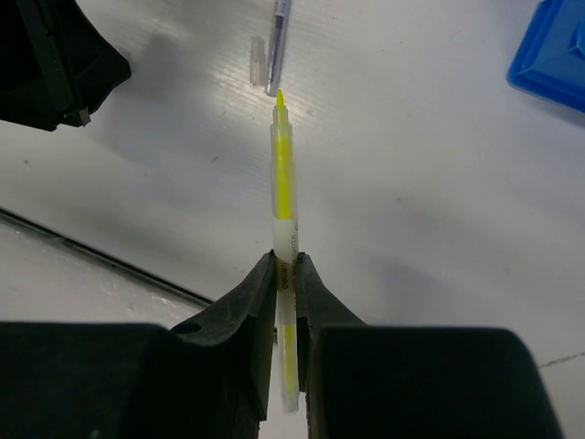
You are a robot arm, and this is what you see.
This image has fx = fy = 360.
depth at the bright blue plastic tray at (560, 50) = 0.19 metres.
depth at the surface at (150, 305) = 0.30 metres.
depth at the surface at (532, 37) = 0.23 metres.
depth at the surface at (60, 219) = 0.30 metres.
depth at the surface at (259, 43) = 0.26 metres.
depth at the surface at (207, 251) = 0.29 metres.
